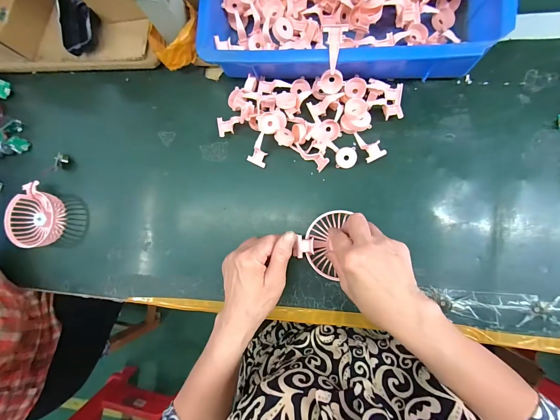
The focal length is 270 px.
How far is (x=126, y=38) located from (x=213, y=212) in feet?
1.009

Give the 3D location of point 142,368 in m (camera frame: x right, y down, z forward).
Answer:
(-0.568, 0.655, 1.106)

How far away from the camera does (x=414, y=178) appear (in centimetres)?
36.8

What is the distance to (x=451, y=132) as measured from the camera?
1.207 ft

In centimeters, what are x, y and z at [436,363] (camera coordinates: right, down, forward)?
(15.3, 15.0, 26.2)

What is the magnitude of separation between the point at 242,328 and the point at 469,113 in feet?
1.330

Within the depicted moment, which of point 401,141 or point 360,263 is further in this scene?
point 401,141

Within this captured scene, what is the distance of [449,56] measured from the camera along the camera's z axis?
0.313 metres

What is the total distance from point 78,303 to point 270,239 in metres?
0.630

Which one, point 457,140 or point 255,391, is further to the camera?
point 457,140

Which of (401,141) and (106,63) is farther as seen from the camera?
(106,63)

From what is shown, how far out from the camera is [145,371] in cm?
110.5

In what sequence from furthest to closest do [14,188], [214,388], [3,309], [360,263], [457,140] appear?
[14,188], [3,309], [457,140], [214,388], [360,263]

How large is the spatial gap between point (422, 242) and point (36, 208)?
23.84 inches

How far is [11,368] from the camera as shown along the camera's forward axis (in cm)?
55.2

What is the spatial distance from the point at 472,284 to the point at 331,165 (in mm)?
240

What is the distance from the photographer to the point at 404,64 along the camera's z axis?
35.9 centimetres

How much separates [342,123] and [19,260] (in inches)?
22.65

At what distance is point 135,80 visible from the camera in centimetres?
44.7

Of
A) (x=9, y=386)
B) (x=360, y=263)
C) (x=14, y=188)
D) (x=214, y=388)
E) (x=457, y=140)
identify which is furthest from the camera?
(x=9, y=386)

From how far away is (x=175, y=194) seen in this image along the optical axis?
424 mm

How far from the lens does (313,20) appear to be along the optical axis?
0.371 meters

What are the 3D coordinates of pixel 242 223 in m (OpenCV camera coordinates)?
(-0.056, 0.020, 0.400)
